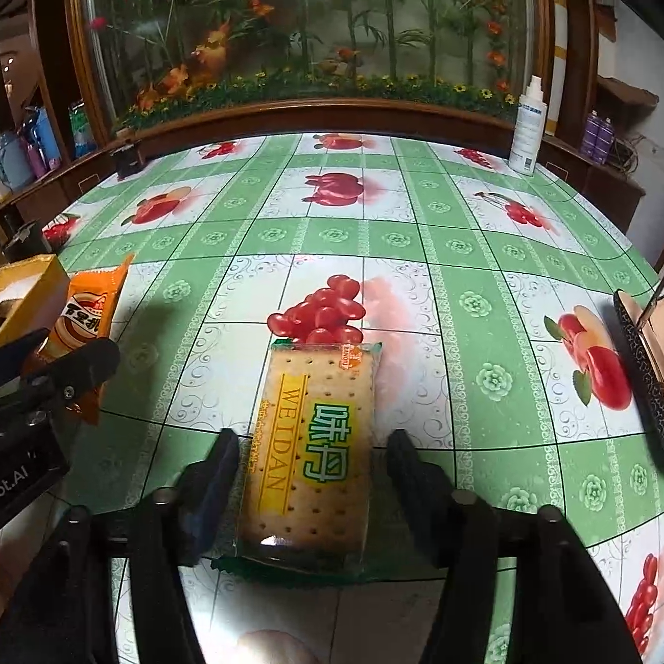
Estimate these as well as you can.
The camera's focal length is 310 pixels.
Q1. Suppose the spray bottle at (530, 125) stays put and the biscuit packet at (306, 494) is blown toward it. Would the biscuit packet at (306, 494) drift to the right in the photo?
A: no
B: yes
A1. B: yes

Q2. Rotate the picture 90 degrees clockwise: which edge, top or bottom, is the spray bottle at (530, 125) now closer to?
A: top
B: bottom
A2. B: bottom

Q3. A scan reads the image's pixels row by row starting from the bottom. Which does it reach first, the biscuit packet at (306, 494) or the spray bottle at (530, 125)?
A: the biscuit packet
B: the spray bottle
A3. A: the biscuit packet

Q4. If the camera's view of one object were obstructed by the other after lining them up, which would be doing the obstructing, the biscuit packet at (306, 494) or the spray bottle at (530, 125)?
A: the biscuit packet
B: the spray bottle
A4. A: the biscuit packet

